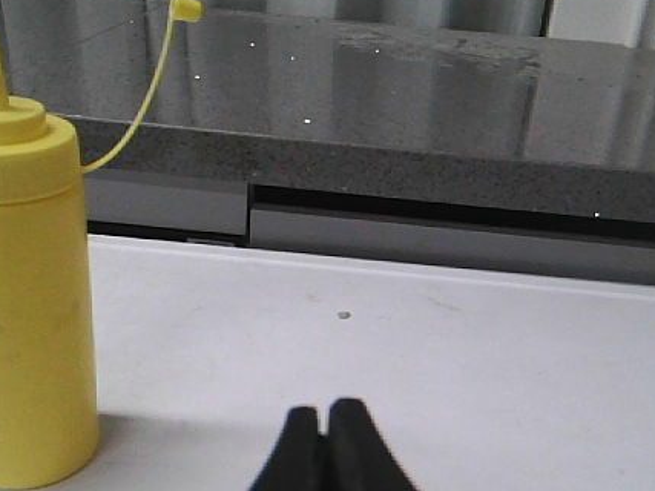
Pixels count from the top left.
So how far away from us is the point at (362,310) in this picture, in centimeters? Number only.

52.7

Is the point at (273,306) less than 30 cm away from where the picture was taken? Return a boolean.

False

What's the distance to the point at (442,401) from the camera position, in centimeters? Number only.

43.9

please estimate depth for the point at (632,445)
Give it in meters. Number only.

0.416

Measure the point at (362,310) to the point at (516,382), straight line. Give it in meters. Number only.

0.118

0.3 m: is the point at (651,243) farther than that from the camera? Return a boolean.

True

